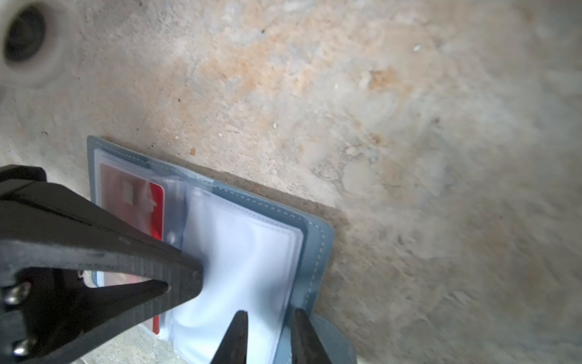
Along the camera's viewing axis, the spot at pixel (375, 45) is 83 mm out.
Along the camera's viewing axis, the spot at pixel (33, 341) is 74 mm out.
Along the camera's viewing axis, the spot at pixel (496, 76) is 75 mm out.
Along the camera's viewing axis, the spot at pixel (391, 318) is 93 mm out.
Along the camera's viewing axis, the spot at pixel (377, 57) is 83 mm out.
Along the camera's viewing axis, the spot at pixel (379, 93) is 84 mm out.
